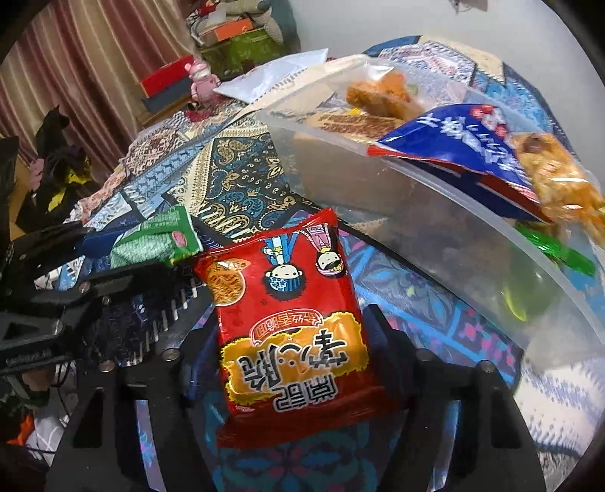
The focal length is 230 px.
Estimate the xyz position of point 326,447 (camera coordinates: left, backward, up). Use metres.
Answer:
(-0.015, -0.084, -0.096)

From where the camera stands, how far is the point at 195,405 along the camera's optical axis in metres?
0.06

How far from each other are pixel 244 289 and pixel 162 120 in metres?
0.99

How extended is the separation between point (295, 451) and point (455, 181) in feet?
0.48

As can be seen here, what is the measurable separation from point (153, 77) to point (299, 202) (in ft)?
3.40

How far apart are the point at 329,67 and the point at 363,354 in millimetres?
422

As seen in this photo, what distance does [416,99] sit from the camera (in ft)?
0.37

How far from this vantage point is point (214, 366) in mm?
87

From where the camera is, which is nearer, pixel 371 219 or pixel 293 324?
pixel 293 324

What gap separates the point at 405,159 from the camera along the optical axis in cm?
8.5

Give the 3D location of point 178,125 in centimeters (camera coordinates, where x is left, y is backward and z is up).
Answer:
(39.3, -63.3, 42.1)

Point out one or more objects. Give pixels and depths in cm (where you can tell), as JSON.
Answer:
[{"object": "red noodle packet", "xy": [291, 326], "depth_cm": 9.8}, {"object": "clear plastic bin", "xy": [435, 212]}, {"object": "blue packet", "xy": [465, 140], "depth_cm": 7.7}]

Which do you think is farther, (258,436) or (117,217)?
(117,217)

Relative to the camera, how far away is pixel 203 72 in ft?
2.26

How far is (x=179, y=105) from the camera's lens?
796 mm

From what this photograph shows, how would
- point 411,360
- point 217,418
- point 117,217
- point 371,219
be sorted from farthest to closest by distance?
1. point 117,217
2. point 371,219
3. point 217,418
4. point 411,360

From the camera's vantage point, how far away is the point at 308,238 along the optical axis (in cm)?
12.1

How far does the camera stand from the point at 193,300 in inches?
5.50
